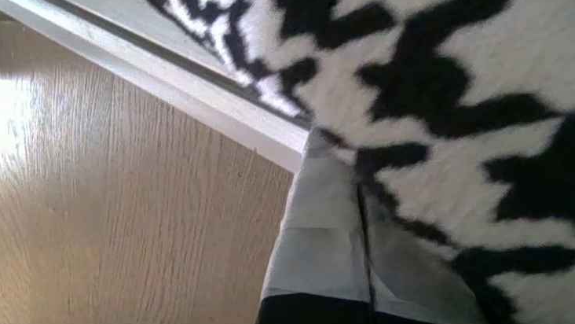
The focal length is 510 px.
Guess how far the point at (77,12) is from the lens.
Estimated at 12.7 in.
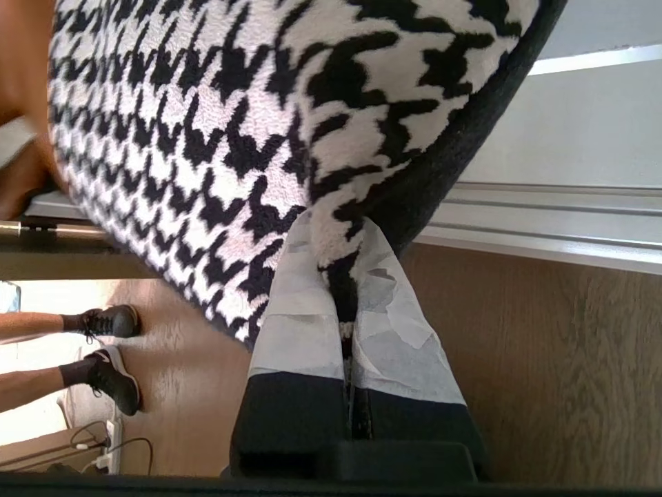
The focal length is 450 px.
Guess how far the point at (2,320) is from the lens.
Estimated at 47.0 in.
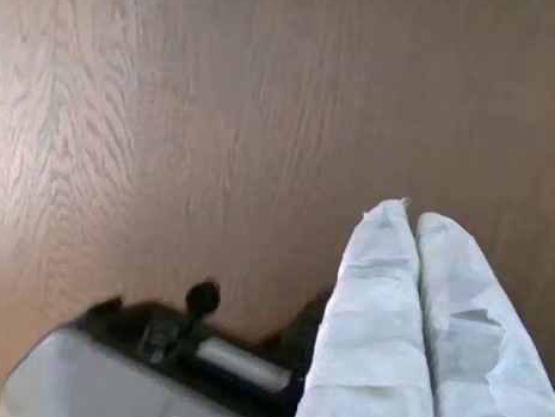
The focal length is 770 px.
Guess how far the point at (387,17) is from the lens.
Estimated at 24.3 in.
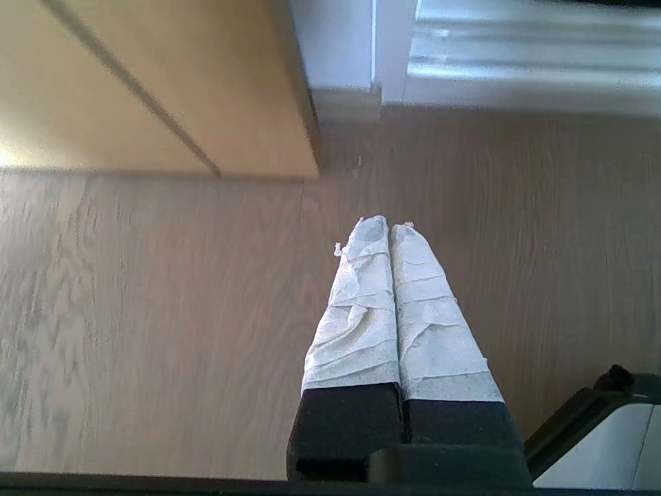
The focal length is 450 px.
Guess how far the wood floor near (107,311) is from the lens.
Estimated at 27.1 in.
